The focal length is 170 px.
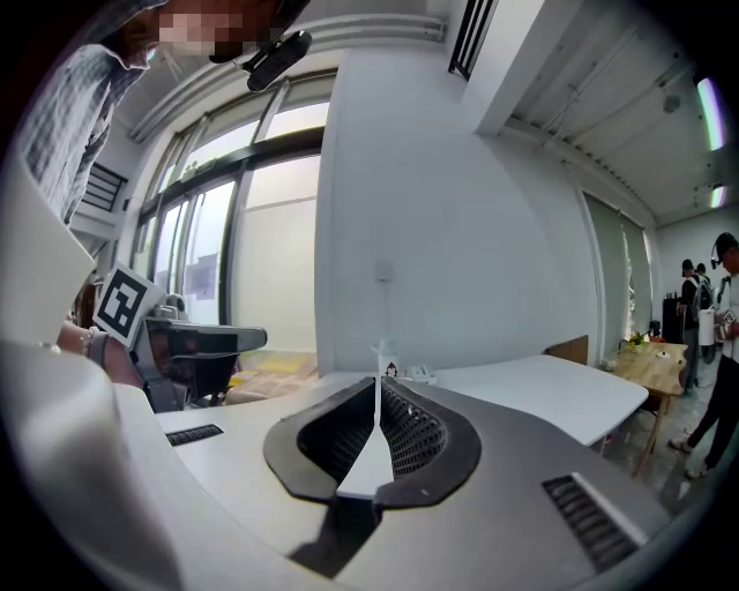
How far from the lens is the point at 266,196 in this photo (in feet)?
4.476

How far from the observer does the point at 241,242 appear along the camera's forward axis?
4.368 feet

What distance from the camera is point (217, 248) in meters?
1.288

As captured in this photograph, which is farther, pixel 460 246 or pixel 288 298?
pixel 288 298

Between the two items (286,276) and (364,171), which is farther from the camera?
(286,276)

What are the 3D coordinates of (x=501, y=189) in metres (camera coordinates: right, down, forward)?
(0.866, -0.715, 0.941)

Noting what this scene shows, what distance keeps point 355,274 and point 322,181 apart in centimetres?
63.3

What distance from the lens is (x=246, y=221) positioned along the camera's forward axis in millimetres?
1349

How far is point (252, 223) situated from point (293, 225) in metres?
0.465

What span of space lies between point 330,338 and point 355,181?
0.936m

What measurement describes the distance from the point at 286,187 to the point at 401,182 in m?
1.093

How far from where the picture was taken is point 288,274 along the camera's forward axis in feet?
4.188

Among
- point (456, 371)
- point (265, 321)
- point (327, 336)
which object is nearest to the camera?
point (456, 371)

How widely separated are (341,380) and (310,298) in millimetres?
711

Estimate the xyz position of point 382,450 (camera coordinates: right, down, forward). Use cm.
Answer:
(1.5, 33.9, 30.1)

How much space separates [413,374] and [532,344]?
2.902ft

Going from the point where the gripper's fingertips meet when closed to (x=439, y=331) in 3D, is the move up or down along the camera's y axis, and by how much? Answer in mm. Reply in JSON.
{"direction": "down", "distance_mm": 150}

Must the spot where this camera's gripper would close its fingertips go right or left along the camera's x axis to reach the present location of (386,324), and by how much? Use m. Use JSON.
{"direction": "right", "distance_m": 0.062}

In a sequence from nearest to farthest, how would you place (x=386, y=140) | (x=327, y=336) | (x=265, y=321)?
1. (x=327, y=336)
2. (x=386, y=140)
3. (x=265, y=321)

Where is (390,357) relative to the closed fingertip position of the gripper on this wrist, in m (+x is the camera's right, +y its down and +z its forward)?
(0.065, 0.191, 0.540)

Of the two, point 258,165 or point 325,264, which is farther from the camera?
point 258,165

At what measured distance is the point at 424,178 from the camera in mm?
954

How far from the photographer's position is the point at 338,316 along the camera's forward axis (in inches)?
35.71

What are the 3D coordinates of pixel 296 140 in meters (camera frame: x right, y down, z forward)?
(-0.761, -1.472, 1.264)

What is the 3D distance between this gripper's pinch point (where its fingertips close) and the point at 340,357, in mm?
853

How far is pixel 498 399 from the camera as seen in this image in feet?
1.397

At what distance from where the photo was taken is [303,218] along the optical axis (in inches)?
51.60
